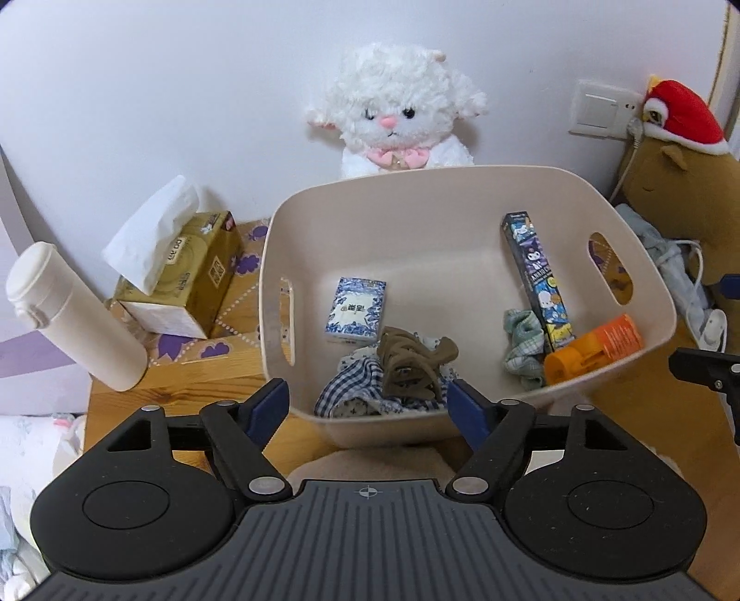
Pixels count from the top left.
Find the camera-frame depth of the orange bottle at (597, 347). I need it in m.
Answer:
0.222
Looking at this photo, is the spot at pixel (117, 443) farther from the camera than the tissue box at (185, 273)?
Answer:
No
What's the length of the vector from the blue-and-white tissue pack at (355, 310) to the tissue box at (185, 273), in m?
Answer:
0.172
